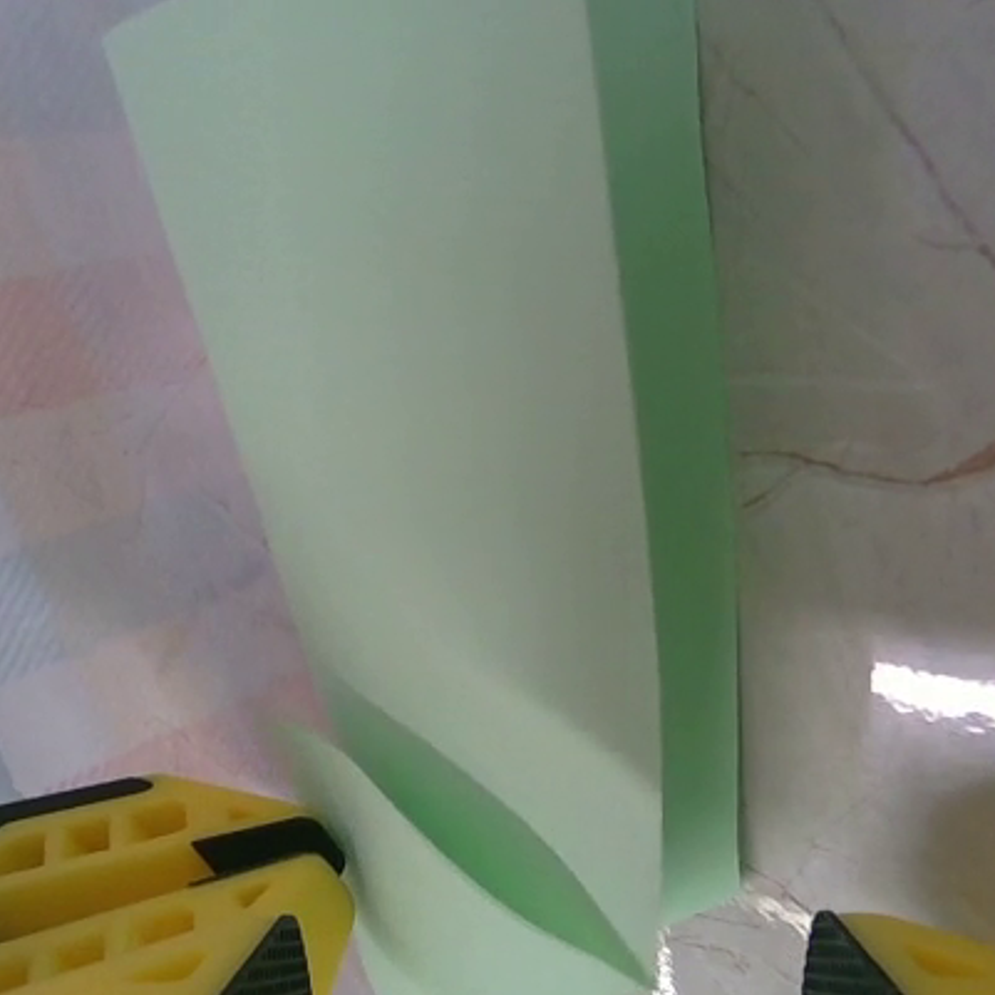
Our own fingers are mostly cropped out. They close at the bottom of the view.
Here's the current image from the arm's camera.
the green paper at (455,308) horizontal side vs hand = left
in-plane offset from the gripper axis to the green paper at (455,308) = 11 mm to the left, 54 mm up
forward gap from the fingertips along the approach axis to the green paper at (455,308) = 42 mm
